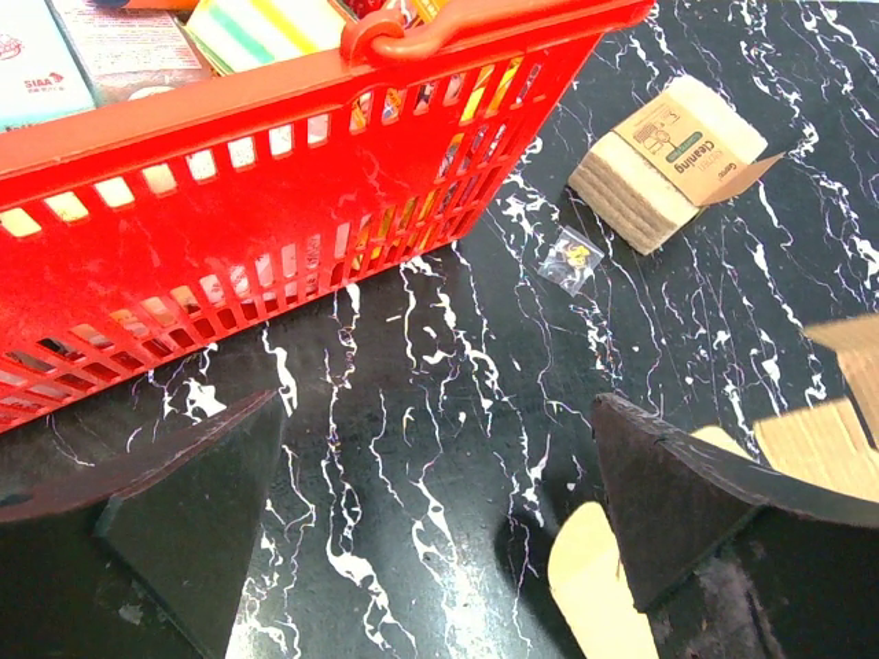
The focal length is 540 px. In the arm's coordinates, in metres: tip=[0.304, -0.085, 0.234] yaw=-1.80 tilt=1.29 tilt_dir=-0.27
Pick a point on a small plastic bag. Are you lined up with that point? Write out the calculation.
Small plastic bag: pixel (572, 260)
Going straight down, the gripper lands at: (379, 501)
Offset right in the picture ≈ 0.145 m
Offset up in the picture ≈ 0.193 m
Picture right, in the arm's axes = (cos(yaw), sin(yaw)) = (cos(-1.80), sin(-1.80)) = (-0.227, -0.974)
Picture up, in the arm's axes = (-sin(yaw), cos(yaw)) = (0.974, -0.227)
Move = offset right × picture right + offset up × picture up = 0.145 × (-0.227, -0.974) + 0.193 × (0.974, -0.227) = (0.155, -0.185) m
New position = tip + move = (0.304, -0.085) + (0.155, -0.185) = (0.459, -0.270) m
Distance to move = √(0.155² + (-0.185)²) = 0.241 m
Lined up (within 0.02 m)? 0.241 ≥ 0.02, so no
